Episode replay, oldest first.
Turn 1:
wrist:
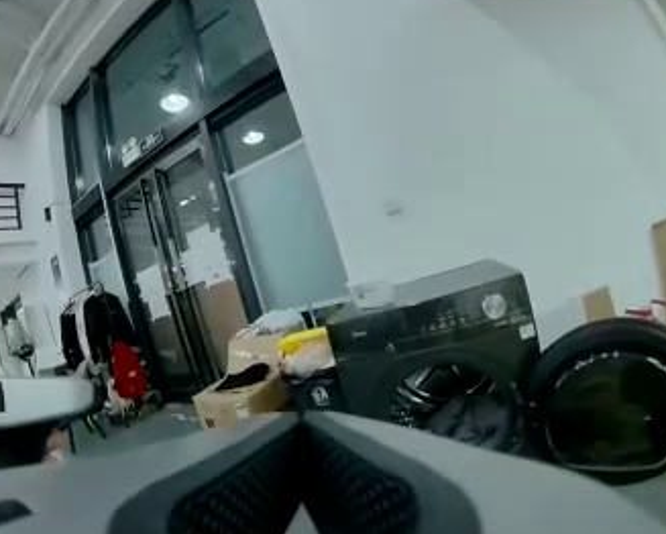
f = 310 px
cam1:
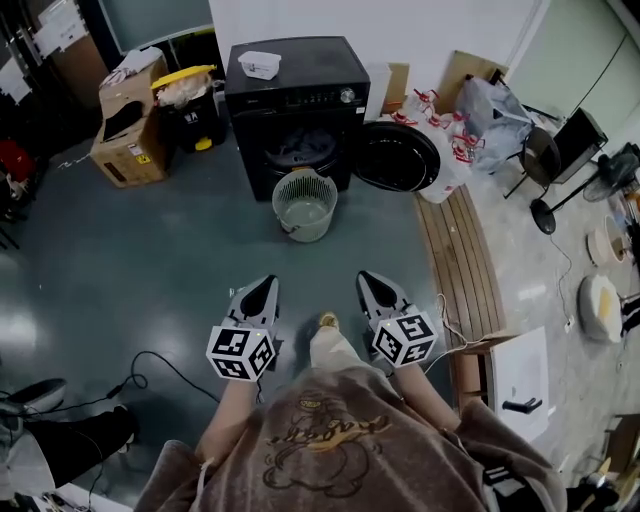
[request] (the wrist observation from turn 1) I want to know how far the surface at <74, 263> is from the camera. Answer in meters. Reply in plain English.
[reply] 3.20 m or so.
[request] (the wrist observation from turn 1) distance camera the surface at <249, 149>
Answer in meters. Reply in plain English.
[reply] Around 2.39 m.
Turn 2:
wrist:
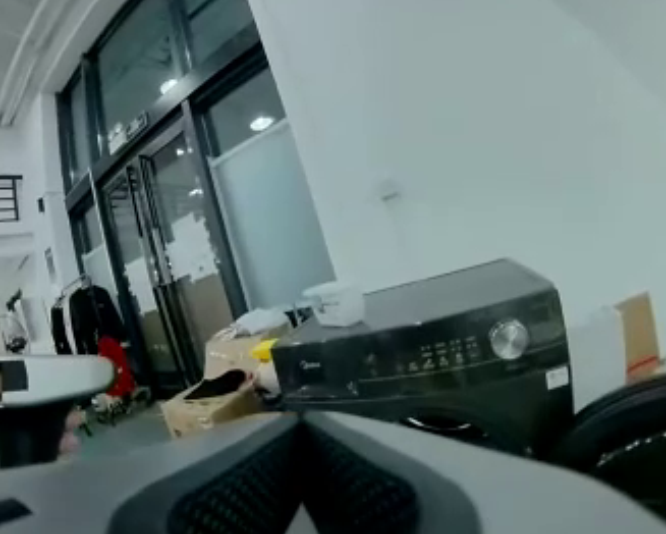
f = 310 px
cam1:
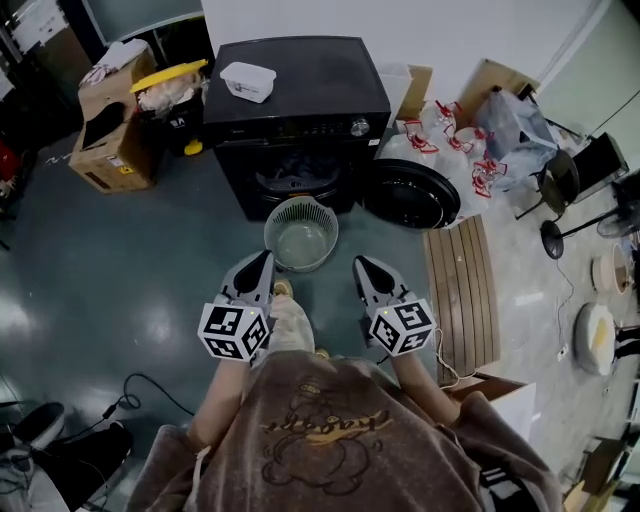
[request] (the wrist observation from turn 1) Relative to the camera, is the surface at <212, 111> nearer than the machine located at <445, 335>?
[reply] No.
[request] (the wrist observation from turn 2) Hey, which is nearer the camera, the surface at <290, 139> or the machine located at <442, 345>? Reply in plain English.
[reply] The machine located at <442, 345>, it seems.
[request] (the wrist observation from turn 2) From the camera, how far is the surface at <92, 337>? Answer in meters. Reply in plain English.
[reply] About 2.44 m from the camera.
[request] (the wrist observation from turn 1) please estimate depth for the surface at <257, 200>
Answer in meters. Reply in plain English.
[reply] Roughly 2.36 m from the viewpoint.
